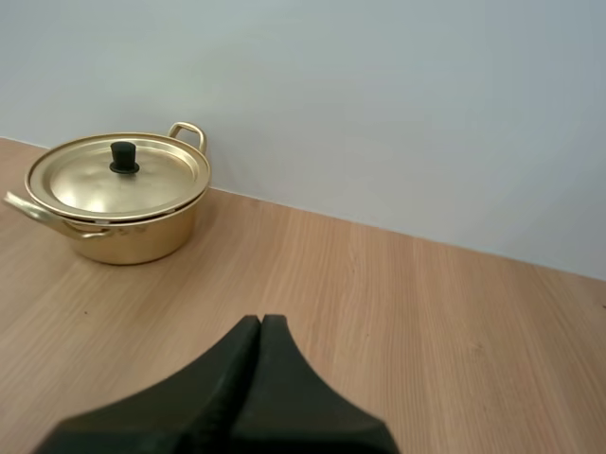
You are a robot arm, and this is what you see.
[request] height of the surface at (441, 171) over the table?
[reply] 0.100 m
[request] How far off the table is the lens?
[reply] 0.282 m
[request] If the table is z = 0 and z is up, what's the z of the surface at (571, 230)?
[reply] 0.063 m
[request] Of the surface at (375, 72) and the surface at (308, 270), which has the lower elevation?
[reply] The surface at (308, 270)
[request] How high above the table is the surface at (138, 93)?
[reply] 0.109 m
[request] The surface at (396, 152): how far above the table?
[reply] 0.109 m
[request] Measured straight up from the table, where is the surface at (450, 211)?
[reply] 0.049 m
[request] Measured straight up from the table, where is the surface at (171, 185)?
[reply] 0.072 m
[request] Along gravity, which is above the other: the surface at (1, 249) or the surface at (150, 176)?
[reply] The surface at (150, 176)
